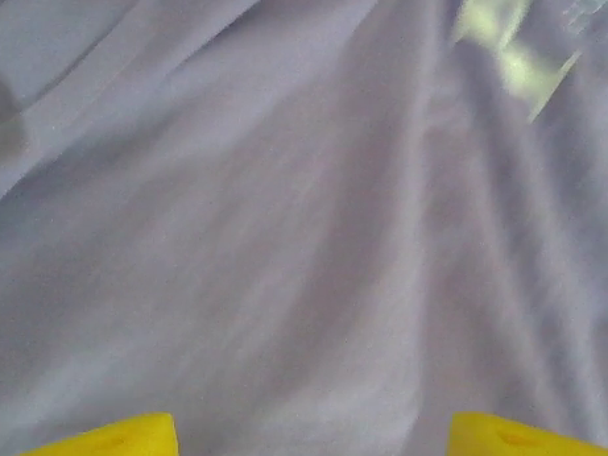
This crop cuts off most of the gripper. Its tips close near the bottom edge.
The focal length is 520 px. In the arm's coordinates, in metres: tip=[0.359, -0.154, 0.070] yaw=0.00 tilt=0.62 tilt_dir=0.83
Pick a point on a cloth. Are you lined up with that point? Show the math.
Cloth: pixel (307, 190)
Where the gripper would land, going straight down: (226, 371)
Gap right in the image ~ 0.024 m
Gap up in the image ~ 0.050 m
Image right, in the arm's axes = (cos(yaw), sin(yaw)) = (cos(0.00), sin(0.00)) = (1.000, 0.000)
Image up, in the arm's axes = (-sin(yaw), cos(yaw)) = (0.000, 1.000)
Move = gap right * image right + gap up * image up = 0.024 * (1.000, 0.000) + 0.050 * (0.000, 1.000) = (0.024, 0.050) m
New position = tip + move = (0.359, -0.154) + (0.024, 0.050) = (0.383, -0.104) m
Distance to move = sqrt(0.024**2 + 0.050**2) = 0.055 m
Lined up (within 0.02 m)? 0.055 >= 0.02, so no
